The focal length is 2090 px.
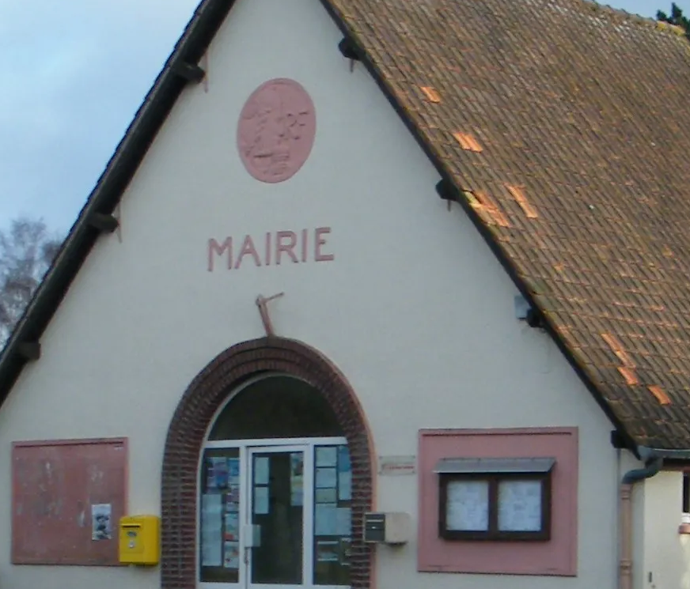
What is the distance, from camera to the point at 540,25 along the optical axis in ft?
89.4

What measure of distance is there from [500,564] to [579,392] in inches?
80.5

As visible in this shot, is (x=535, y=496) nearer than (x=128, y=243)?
Yes

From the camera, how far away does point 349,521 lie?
77.6ft

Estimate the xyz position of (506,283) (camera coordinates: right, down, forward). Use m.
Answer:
(1.69, -0.12, 21.98)

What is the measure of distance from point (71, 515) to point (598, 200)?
800 cm

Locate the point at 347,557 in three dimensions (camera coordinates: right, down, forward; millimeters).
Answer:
(33, 2934, 23436)

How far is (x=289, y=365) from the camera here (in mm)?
24318

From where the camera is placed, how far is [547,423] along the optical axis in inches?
850

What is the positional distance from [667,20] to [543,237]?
23056 mm

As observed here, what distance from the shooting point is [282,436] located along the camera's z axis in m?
24.6

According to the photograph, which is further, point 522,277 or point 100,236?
point 100,236

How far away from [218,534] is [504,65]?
663 centimetres

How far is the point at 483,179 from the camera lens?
73.9ft

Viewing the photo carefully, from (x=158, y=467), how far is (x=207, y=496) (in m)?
0.76

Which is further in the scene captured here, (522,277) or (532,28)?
(532,28)

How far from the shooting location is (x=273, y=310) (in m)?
24.5

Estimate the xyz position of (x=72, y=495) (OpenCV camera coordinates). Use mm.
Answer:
(-3458, 2551, 26868)

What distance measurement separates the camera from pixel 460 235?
22.5 metres

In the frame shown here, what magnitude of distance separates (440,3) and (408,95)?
3.13 metres

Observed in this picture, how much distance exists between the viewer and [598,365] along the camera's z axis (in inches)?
827
